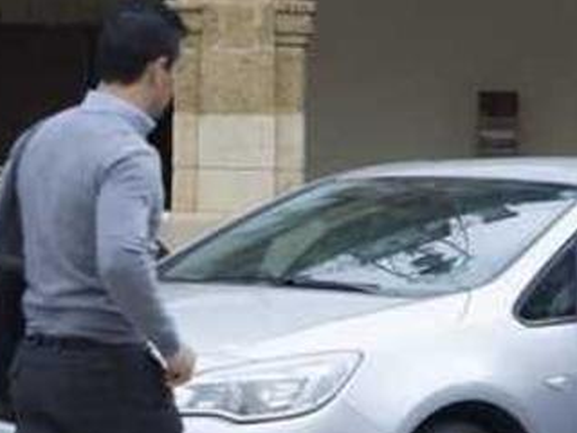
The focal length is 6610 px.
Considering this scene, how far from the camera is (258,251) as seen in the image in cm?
2177

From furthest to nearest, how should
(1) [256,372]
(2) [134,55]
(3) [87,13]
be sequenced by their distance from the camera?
(3) [87,13], (1) [256,372], (2) [134,55]

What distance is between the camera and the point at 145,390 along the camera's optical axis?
49.7ft

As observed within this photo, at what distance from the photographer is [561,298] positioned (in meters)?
20.8

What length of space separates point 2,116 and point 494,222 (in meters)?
29.7

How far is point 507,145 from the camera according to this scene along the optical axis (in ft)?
160

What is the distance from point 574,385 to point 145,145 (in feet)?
17.9

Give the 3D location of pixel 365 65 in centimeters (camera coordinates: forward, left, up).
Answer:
(4898, -57, 112)

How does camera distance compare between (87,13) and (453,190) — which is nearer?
(453,190)

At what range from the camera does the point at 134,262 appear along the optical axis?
14.8 m

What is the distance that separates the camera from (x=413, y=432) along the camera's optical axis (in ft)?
63.4

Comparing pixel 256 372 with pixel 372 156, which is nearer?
pixel 256 372

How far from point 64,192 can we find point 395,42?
111ft

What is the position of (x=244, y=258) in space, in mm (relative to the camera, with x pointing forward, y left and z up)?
(21719, 145, -139)

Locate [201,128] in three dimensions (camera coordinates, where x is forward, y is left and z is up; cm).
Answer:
(4213, 56, 56)

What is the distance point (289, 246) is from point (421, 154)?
27214mm

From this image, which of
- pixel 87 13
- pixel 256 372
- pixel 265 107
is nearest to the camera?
pixel 256 372

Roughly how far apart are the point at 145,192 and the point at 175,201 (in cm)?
2747

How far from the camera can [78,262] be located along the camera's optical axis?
15188mm

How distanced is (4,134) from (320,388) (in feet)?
105

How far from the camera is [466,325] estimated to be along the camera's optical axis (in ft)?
65.4

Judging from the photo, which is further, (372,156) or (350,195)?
(372,156)

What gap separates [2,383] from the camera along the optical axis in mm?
15780
